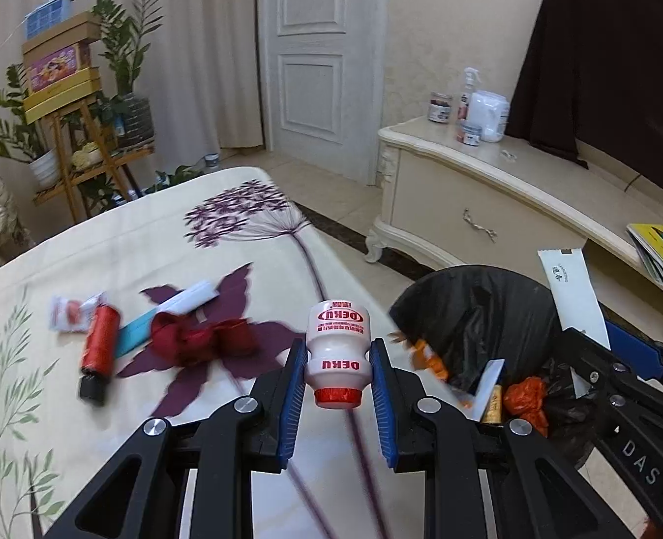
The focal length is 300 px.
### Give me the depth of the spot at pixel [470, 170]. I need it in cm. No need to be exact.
69 centimetres

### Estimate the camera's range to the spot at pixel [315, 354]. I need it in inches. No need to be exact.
4 inches

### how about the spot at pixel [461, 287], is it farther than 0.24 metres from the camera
yes

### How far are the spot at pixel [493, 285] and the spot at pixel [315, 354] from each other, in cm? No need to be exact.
31 centimetres

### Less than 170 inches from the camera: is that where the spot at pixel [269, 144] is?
yes

